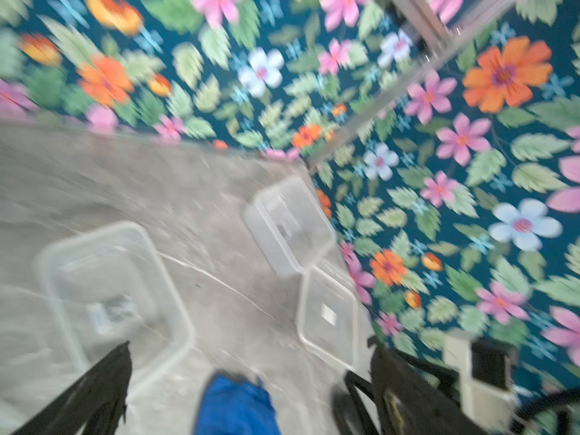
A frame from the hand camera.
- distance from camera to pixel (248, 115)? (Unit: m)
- 0.556 meters.
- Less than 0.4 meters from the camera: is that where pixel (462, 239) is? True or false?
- False.
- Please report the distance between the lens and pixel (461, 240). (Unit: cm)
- 60.3 centimeters.
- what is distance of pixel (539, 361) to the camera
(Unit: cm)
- 54.0 centimeters.
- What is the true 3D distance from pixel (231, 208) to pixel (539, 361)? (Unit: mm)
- 662 millimeters.
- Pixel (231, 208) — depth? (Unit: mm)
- 504 millimeters.
